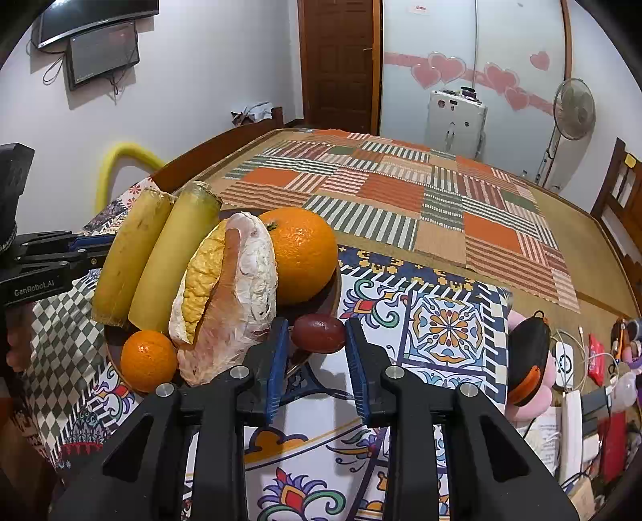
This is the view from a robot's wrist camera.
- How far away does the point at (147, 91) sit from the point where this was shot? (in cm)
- Estimated at 87.6 centimeters.
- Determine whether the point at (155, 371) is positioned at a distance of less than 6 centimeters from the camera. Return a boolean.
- false
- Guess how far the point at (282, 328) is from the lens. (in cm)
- It's 10.8 centimeters away.
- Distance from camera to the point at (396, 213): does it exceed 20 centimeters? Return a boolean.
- true
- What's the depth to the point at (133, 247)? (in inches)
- Roughly 5.4 inches.
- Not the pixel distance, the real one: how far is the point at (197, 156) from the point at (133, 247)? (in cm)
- Somewhere around 80.0 centimeters.
